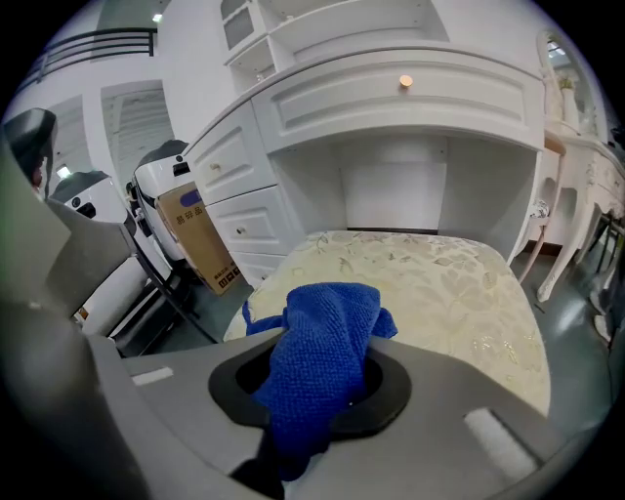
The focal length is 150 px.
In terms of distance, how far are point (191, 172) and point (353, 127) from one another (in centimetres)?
59.4

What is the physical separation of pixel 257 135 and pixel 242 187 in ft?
0.524

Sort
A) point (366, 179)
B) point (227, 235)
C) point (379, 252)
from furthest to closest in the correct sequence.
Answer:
point (366, 179) → point (227, 235) → point (379, 252)

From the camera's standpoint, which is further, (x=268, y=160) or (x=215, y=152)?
(x=215, y=152)

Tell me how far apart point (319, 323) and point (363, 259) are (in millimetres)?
125

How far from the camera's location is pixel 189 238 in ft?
2.248

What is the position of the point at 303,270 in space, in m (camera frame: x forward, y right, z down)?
(0.192, -0.012, 0.021)

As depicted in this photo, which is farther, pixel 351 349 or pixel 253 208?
pixel 253 208

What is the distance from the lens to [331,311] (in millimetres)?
82

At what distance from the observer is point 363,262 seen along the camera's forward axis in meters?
0.176

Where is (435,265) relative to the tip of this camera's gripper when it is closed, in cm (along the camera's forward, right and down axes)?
(3.5, 14.9, -4.0)

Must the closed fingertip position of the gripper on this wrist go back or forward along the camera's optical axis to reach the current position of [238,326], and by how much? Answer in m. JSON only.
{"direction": "forward", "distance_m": 0.043}

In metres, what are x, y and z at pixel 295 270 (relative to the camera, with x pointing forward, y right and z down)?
(0.193, -0.022, 0.022)

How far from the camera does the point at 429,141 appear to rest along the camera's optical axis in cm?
50.9

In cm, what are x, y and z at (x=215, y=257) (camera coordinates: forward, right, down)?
(82.9, -60.5, 1.9)

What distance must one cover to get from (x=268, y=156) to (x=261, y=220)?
0.191 meters

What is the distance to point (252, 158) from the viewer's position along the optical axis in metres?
0.324

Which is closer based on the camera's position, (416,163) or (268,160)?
(268,160)

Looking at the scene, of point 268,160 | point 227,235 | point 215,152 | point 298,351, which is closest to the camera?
point 298,351

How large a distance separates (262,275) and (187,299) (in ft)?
2.246

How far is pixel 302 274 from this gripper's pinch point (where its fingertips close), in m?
0.082

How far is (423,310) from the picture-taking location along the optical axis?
10.6cm

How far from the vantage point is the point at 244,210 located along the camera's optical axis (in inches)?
17.43

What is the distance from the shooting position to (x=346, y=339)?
7.0 cm

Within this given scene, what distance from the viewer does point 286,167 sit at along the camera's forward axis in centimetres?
36.5

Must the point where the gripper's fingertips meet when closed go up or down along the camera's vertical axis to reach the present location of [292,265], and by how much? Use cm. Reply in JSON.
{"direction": "up", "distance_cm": 3.7}

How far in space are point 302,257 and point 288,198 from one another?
24.0 cm
